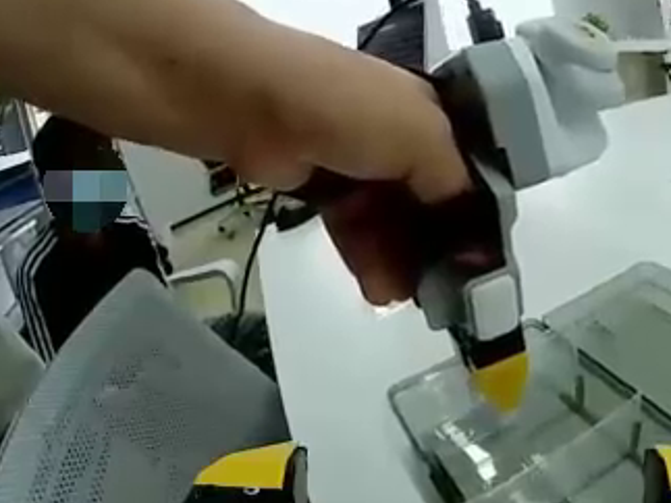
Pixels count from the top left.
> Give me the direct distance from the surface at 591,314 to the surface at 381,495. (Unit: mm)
194 millimeters
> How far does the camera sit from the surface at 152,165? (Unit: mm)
4103 millimeters
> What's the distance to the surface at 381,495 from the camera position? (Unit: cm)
24.9 centimeters
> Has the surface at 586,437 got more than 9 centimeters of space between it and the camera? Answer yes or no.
yes
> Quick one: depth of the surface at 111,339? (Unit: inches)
11.5 inches
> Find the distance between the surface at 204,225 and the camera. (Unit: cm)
430.3 centimeters
